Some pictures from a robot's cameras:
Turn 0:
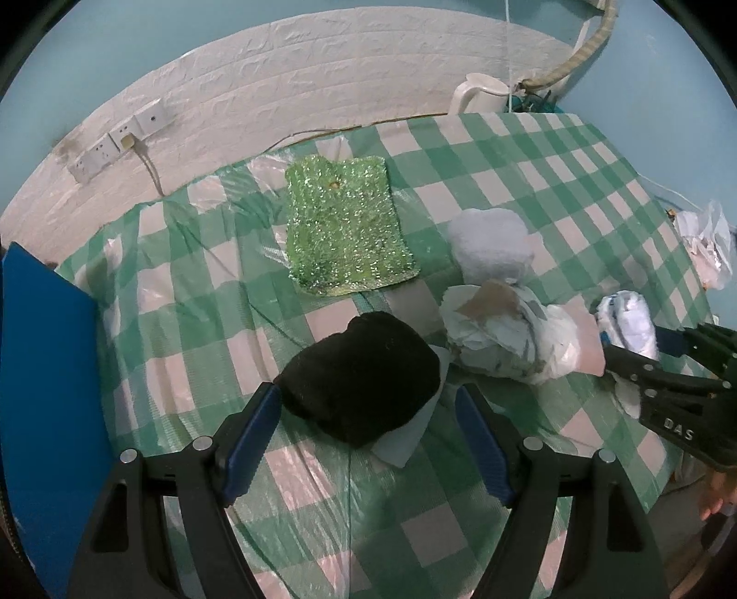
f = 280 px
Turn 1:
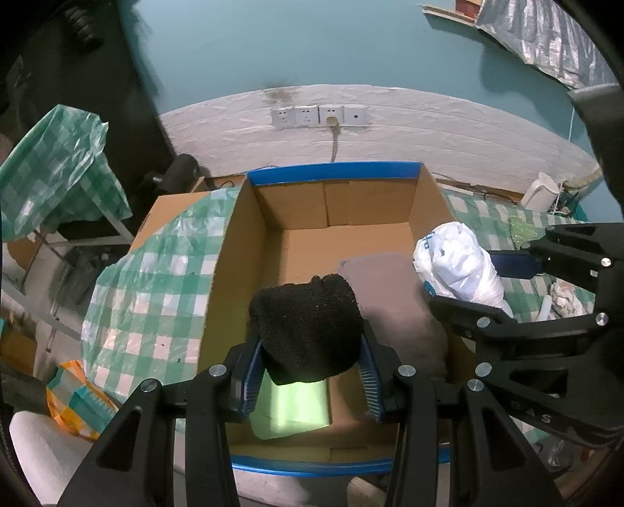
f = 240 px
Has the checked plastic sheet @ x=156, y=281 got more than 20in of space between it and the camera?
No
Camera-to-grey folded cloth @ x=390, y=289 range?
10.3in
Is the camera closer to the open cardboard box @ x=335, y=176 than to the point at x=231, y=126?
Yes
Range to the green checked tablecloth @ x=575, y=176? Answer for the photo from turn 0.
8.9in
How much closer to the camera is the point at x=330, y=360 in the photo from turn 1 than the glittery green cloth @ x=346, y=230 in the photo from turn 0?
3.0in
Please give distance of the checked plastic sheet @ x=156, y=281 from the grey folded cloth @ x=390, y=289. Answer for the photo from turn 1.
13.8in
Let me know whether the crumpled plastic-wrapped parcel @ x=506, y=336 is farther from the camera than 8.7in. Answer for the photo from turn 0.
No
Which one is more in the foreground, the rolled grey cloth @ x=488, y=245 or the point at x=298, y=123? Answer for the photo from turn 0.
The rolled grey cloth @ x=488, y=245
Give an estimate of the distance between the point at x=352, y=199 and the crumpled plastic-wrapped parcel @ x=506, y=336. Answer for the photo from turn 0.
5.1in
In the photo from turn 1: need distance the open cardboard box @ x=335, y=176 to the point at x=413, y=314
7.3in
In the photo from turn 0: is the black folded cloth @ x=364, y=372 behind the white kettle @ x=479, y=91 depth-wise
No
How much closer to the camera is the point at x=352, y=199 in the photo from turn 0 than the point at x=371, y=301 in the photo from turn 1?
2.9in
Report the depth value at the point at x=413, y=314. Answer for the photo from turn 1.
9.0in
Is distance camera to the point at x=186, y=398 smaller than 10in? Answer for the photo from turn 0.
Yes
